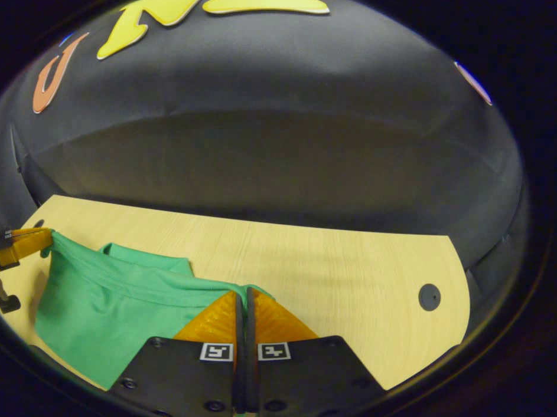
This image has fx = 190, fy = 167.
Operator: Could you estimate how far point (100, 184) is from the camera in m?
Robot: 0.265
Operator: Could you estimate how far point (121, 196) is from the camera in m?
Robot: 0.290
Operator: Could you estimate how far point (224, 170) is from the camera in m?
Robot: 0.250
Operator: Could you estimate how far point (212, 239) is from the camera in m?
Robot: 0.255
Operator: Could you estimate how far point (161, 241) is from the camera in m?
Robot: 0.237
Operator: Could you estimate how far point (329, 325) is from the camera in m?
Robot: 0.164
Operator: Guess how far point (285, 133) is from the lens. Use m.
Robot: 0.210
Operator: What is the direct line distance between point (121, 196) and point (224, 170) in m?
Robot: 0.248
